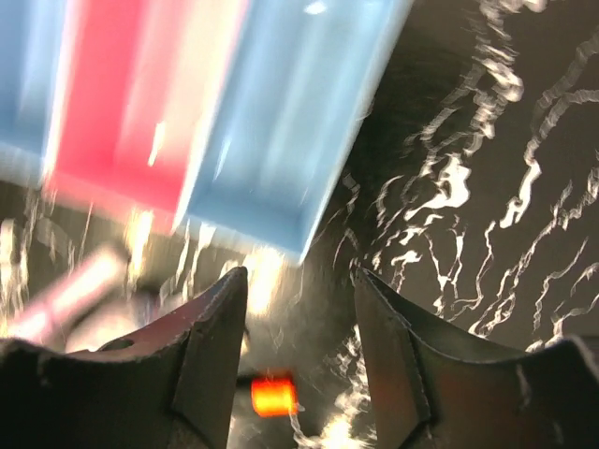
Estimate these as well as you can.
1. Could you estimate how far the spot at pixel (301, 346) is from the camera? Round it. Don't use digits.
Thirty-one centimetres
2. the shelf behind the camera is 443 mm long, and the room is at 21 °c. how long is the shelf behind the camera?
443 mm
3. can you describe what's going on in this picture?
two dark gripper fingers reach in from the bottom over a black surface with white veins. light blue and pinkish-red bins sit side by side at the upper left. a small orange object and some blurry pinkish things are near the bottom left.
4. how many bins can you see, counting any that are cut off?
there are three bins in view.
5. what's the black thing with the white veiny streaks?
a marble-look surface
